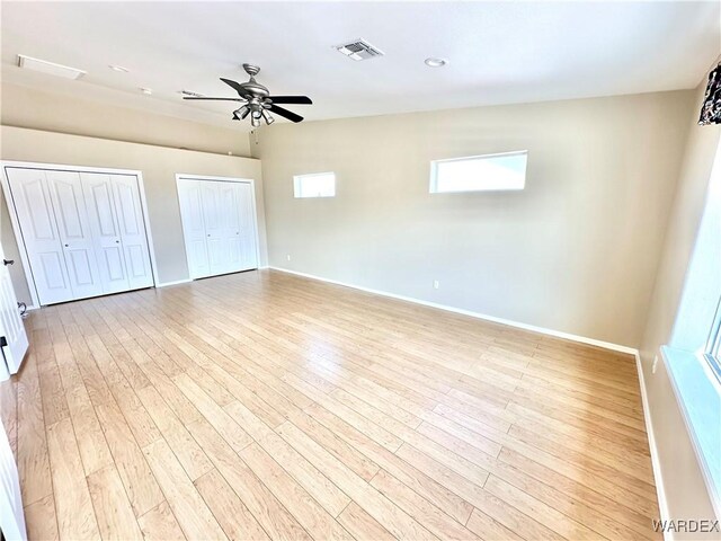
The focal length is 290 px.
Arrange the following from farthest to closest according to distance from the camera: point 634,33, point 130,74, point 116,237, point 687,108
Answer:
point 116,237
point 130,74
point 687,108
point 634,33

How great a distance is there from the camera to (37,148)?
4051mm

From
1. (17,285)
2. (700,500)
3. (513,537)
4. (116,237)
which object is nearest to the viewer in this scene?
(700,500)

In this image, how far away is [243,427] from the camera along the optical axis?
1.97 m

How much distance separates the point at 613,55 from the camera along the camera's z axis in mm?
2051

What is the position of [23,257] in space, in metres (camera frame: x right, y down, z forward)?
(-4.75, -0.18, 4.04)

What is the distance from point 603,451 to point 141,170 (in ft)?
22.3

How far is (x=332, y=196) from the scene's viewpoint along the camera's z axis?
527cm

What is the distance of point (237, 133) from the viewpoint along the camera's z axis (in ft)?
21.0

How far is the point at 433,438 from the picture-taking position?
1885mm

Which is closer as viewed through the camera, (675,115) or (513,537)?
(513,537)

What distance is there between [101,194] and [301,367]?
4.63 m

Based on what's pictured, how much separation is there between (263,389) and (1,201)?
4685 millimetres

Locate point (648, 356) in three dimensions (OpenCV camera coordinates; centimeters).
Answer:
(240, 72, 240)

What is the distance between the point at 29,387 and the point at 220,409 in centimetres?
169

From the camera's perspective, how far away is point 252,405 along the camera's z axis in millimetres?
2191

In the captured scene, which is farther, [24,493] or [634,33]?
[634,33]

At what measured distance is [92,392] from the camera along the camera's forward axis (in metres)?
2.30

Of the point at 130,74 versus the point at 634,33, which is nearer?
the point at 634,33

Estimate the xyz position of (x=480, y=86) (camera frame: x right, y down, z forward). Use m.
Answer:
(1.19, -1.83, 2.86)

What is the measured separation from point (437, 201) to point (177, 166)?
4.81 meters

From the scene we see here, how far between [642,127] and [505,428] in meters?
2.95

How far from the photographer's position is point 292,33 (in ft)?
7.11
